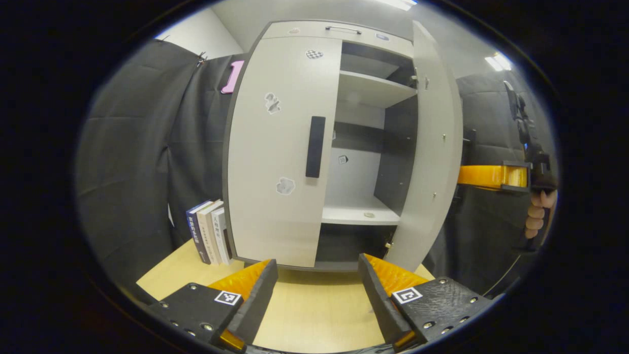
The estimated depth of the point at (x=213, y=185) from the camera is 886 mm.
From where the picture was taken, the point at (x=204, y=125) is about 814 mm away.
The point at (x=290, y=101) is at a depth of 361 mm.
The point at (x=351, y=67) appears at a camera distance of 550 mm.
